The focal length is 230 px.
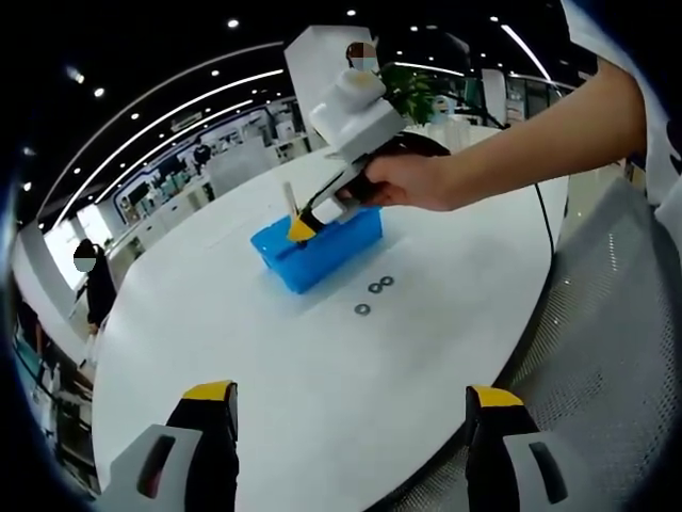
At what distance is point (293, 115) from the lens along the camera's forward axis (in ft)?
13.960

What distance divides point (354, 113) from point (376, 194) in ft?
0.293

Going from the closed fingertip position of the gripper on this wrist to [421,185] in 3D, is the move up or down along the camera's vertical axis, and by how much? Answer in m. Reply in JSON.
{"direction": "up", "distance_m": 0.139}

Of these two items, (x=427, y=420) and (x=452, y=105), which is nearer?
(x=427, y=420)

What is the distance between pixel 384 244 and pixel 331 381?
200mm

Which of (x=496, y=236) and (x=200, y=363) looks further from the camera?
(x=496, y=236)

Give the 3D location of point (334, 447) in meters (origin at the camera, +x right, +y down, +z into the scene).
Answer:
(-0.016, 0.137, 0.141)

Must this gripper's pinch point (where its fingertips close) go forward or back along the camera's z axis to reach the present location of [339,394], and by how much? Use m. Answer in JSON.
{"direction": "forward", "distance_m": 0.061}

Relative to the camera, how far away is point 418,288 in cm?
24.4

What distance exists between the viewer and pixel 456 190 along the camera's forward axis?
0.171m

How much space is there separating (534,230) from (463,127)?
417mm

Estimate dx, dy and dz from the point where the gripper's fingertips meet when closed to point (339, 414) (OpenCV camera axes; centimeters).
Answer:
(-1.5, 5.7, 4.7)

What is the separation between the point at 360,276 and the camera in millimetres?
279

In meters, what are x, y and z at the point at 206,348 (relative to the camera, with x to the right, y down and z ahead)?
(-0.197, 0.097, 0.243)

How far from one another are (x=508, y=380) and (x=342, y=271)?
0.757ft

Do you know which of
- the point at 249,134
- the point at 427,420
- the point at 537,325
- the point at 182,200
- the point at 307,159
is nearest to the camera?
the point at 427,420

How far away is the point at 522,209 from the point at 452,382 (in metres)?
0.348

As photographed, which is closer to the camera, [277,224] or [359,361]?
[359,361]

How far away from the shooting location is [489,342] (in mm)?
175

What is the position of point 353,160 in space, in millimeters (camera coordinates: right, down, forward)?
(0, -100, 176)

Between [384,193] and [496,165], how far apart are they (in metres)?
0.117

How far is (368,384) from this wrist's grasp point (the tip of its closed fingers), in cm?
7.2

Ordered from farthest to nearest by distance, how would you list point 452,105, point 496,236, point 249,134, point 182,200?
1. point 249,134
2. point 182,200
3. point 452,105
4. point 496,236

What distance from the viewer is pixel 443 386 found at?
0.160 meters

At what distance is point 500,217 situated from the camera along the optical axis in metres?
0.310

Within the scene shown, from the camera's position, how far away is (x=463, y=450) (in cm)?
11.7

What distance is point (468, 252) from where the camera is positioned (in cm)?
26.8
